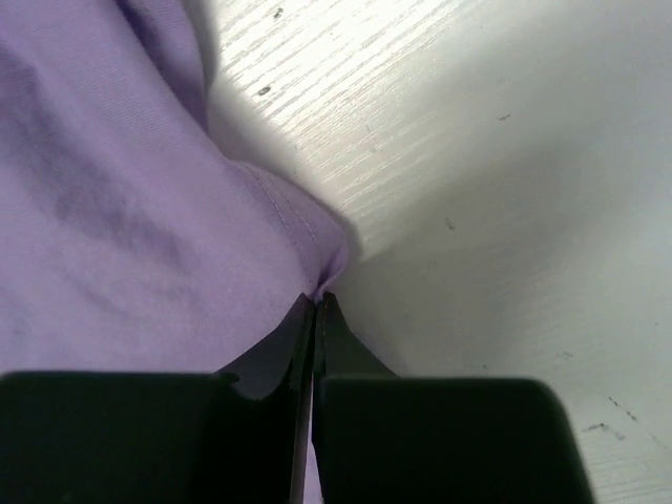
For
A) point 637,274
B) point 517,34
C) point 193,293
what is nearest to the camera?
point 517,34

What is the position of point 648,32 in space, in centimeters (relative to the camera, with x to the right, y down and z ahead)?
(8.1, -5.9, 10.6)

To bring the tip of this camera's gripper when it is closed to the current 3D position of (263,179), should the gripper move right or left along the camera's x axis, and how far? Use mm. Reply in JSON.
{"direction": "left", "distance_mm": 18}

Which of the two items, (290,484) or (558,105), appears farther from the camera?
(558,105)

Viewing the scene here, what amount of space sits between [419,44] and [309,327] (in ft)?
0.281

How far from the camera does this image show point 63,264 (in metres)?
0.162

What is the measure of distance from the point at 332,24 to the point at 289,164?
0.044 metres

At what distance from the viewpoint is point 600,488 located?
171 millimetres

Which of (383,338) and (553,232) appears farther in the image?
(383,338)

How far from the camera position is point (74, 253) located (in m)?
0.159

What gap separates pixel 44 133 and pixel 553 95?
0.165 meters

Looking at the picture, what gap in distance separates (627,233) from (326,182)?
9.7cm

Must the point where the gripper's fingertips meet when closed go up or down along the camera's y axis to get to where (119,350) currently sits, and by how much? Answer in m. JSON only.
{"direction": "down", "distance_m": 0.024}

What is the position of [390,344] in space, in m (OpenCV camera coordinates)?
(0.021, 0.034, 0.161)

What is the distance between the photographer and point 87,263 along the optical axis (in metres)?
0.160

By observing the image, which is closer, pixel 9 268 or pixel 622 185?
pixel 622 185

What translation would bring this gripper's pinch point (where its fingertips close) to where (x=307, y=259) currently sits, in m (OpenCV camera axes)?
(-0.004, -0.016, -0.005)

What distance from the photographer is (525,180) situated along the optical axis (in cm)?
12.7

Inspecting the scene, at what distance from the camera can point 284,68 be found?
0.126 meters

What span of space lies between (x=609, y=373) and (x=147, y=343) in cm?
18.2

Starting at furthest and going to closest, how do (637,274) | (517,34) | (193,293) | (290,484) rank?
(193,293)
(637,274)
(517,34)
(290,484)

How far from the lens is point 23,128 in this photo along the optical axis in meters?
0.140

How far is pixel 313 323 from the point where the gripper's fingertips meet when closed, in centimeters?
3.4

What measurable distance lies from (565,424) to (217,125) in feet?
0.436

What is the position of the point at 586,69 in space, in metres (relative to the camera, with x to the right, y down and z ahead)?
(0.069, -0.052, 0.112)

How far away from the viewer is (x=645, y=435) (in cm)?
15.6

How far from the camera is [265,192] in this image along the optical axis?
0.137 meters
